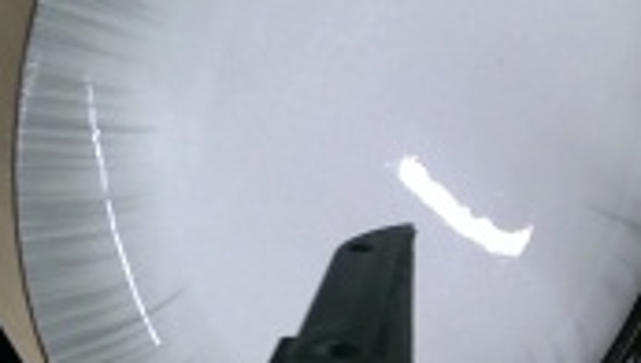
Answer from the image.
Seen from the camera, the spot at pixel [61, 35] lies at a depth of 23.5 cm.
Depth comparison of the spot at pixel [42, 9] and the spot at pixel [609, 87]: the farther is the spot at pixel [42, 9].
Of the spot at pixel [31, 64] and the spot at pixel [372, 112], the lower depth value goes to the spot at pixel [372, 112].
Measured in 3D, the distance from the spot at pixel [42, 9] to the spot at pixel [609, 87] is 15.5 cm.
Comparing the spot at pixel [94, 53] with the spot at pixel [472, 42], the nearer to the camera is the spot at pixel [472, 42].
